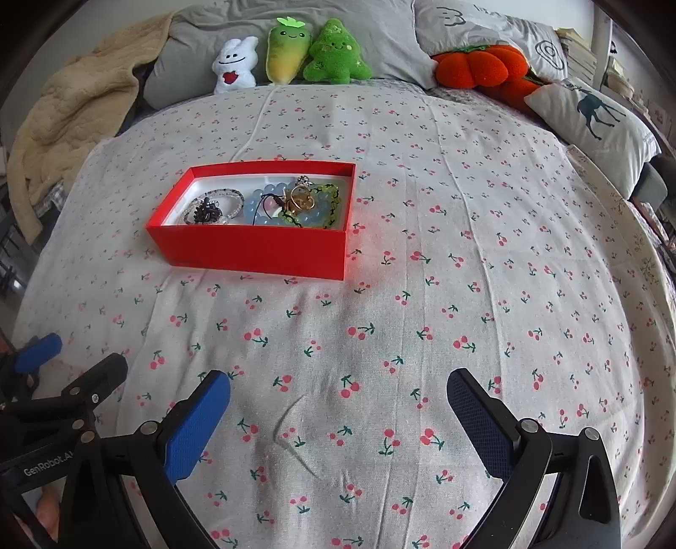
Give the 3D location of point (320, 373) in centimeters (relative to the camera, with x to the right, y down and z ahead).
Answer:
(-1.3, 5.2, 17.4)

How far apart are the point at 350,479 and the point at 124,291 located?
0.868ft

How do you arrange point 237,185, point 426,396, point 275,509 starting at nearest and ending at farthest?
1. point 275,509
2. point 426,396
3. point 237,185

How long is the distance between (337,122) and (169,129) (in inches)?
13.43

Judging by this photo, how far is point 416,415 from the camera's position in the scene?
0.15 meters

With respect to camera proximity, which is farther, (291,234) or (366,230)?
(366,230)

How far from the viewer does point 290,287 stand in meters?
0.21

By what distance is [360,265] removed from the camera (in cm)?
22.1

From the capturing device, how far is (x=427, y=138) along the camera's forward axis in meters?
0.34

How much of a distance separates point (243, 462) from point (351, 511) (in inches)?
2.91

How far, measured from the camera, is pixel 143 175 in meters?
0.31

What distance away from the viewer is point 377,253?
0.23 metres

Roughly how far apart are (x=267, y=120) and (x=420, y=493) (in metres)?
0.50

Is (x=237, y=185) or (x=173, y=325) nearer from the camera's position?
(x=173, y=325)

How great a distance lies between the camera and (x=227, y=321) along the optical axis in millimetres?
193

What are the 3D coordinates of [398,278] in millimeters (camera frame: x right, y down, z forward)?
(48, -15, 209)

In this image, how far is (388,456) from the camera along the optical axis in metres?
0.14
